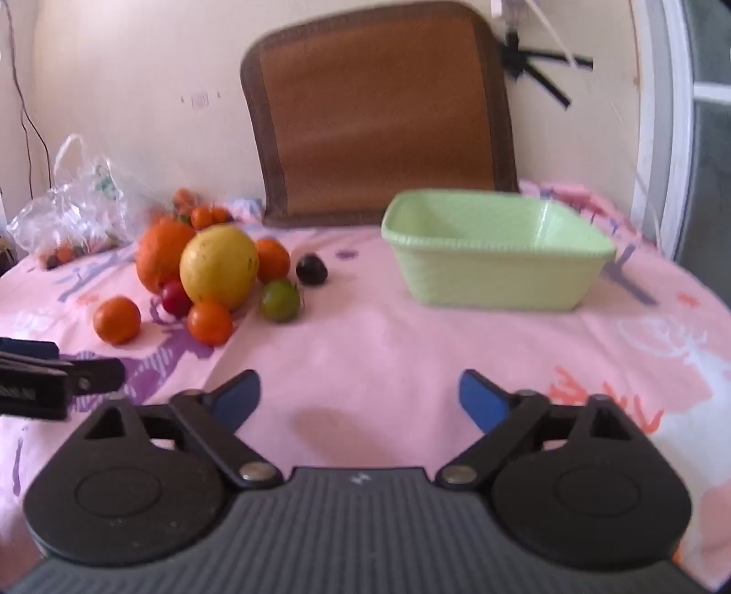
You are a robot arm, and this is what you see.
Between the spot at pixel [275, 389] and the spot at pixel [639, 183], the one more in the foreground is the spot at pixel [275, 389].
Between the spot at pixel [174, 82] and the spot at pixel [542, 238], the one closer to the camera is the spot at pixel [542, 238].
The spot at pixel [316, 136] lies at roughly 47.4cm from the camera.
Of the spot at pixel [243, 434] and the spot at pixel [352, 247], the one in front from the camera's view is the spot at pixel [243, 434].
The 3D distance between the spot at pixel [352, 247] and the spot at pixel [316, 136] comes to 22.9cm.
